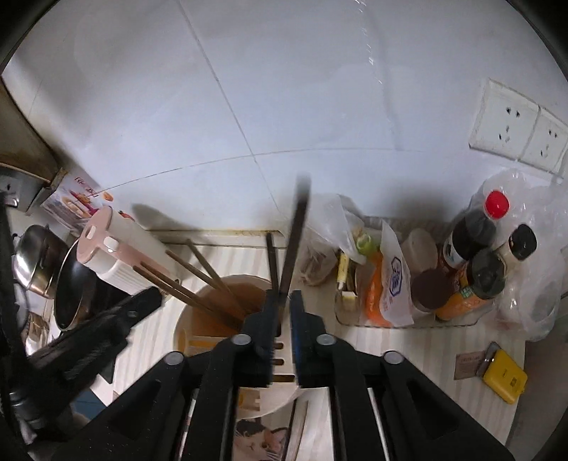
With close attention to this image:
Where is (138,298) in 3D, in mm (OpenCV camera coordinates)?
(-110, 43, 135)

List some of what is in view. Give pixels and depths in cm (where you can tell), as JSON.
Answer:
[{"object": "yellow box", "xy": [504, 376]}, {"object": "holder", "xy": [185, 319], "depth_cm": 20.6}, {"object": "red-capped bottle", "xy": [497, 205]}, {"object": "tiled wall", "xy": [284, 89], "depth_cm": 17.0}, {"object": "orange packet", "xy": [387, 294], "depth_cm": 23.8}, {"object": "clear tray", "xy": [373, 323]}]

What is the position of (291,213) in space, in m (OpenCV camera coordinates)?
(0.015, -0.046, 0.360)

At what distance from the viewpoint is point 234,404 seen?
50mm

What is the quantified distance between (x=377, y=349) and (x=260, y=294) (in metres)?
0.250

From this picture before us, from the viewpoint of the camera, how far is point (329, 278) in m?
0.402

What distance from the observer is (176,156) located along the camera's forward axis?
0.272 metres

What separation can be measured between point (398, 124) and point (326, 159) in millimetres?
96

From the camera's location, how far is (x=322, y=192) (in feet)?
0.982

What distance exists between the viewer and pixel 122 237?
0.321 m

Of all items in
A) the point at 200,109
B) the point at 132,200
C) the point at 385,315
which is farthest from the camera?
the point at 132,200

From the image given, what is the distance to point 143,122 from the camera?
214mm

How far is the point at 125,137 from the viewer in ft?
0.778

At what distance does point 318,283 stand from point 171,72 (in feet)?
1.307

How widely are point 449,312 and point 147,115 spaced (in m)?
0.502

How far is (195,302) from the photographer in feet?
0.646

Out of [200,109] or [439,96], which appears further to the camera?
[200,109]

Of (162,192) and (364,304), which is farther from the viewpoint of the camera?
(162,192)
